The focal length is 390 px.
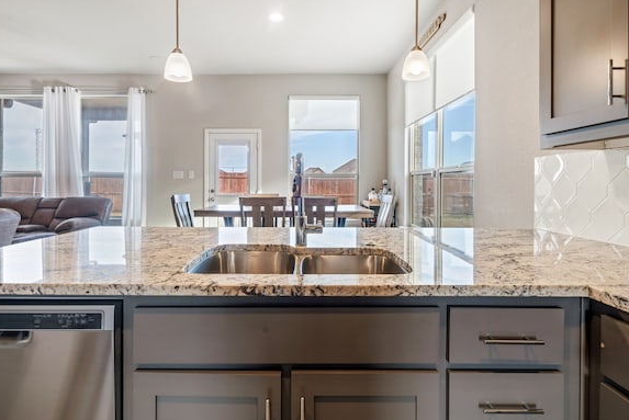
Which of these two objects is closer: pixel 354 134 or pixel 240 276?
pixel 240 276

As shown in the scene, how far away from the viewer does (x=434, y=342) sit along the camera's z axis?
846 mm

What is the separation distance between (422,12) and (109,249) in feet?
11.9

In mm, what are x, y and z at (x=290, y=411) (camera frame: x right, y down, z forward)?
(-53, 441, 849)

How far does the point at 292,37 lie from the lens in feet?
14.1

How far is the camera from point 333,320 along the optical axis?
0.84 meters

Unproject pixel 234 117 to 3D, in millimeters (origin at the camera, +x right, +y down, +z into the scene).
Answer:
(-1194, -1372, 5690)

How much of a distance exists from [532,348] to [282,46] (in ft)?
14.6

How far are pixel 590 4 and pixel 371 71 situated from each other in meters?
4.68

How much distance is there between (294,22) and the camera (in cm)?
390

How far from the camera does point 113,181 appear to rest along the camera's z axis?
228 inches

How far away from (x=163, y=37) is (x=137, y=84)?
1623 millimetres

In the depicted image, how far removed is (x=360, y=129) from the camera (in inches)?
225

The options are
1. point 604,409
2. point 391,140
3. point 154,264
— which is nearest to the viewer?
point 604,409

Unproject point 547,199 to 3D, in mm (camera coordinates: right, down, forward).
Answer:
(1048, -50, 1763)

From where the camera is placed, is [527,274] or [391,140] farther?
[391,140]

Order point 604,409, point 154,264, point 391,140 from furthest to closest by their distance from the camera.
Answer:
point 391,140, point 154,264, point 604,409

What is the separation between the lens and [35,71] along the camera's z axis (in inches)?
217

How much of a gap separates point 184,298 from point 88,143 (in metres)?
5.95

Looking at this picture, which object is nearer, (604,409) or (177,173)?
(604,409)

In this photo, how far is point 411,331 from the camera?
2.76 feet

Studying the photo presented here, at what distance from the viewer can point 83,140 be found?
575 cm

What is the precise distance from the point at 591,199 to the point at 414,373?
111 centimetres
